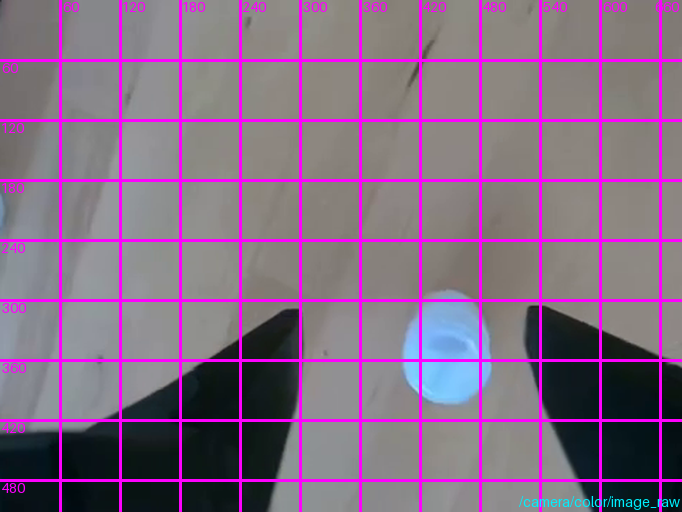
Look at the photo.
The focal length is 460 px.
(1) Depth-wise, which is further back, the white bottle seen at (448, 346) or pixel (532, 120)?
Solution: pixel (532, 120)
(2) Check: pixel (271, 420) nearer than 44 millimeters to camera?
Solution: no
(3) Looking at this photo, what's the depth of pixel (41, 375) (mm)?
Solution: 283 millimeters
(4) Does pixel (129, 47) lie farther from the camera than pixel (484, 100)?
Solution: yes
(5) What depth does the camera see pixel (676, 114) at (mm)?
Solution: 185 millimeters
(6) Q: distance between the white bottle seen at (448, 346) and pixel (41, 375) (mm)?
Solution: 250 millimeters
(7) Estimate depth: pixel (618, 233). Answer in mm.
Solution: 195 millimeters
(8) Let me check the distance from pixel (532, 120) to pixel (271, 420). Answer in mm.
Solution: 180 millimeters
